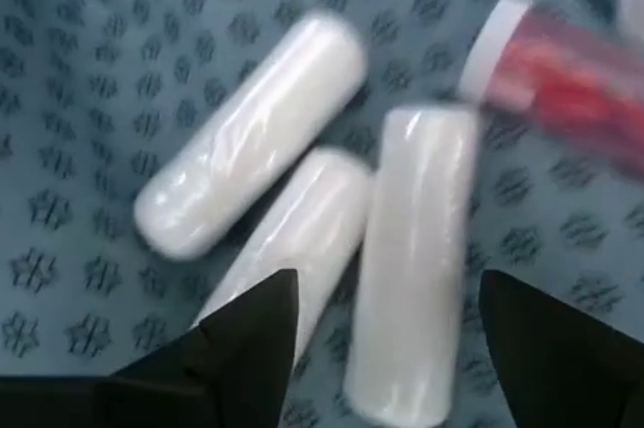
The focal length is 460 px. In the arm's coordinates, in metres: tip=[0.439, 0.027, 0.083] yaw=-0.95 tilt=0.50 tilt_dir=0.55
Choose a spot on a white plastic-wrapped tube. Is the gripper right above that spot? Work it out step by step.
White plastic-wrapped tube: at (306, 235)
Going straight down, the gripper lands at: (381, 288)
Offset right in the picture ≈ -0.020 m
Offset up in the picture ≈ 0.014 m
Picture right, in the arm's axes = (cos(yaw), sin(yaw)) = (cos(-0.95), sin(-0.95)) = (0.582, -0.813)
Picture up, in the arm's axes = (-sin(yaw), cos(yaw)) = (0.813, 0.582)
Move = offset right × picture right + offset up × picture up = -0.020 × (0.582, -0.813) + 0.014 × (0.813, 0.582) = (0.000, 0.024) m
Goal = tip + move = (0.439, 0.027) + (0.000, 0.024) = (0.439, 0.051) m
Length of the move = √(0.000² + 0.024²) = 0.024 m
Lined up (within 0.02 m)? 0.024 ≥ 0.02, so no
